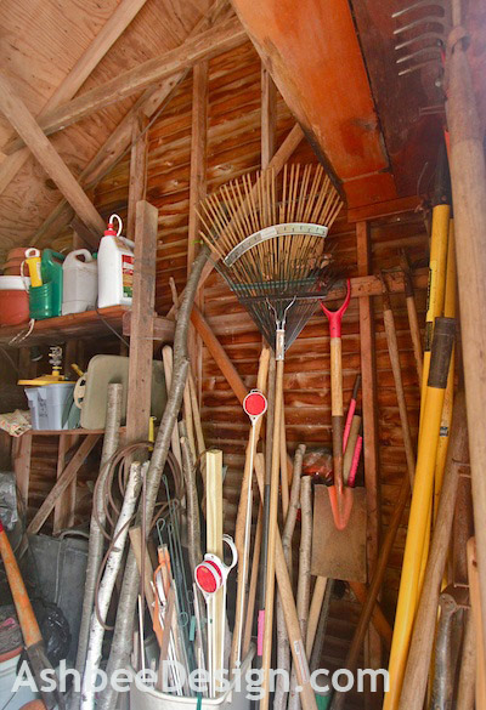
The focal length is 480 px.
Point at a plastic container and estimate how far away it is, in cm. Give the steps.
Pixel: (116, 267)
Endpoints: (114, 305), (116, 215)
Size in pixels = sqrt((116 - 114)^2 + (305 - 215)^2) = 90 px
True size ≈ 30.2 cm
Distance from the camera = focal length * true size / size in pixels = 480 * 30.2 / 90 = 161.1 cm
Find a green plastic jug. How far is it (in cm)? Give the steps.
Pixel: (52, 277)
Endpoints: (49, 249), (57, 314)
Size in pixels = sqrt((57 - 49)^2 + (314 - 249)^2) = 65 px
True size ≈ 24.6 cm
Distance from the camera = focal length * true size / size in pixels = 480 * 24.6 / 65 = 181.7 cm
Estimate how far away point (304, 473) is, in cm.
142.7
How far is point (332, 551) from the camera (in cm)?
135.3
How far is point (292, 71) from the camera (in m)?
0.97
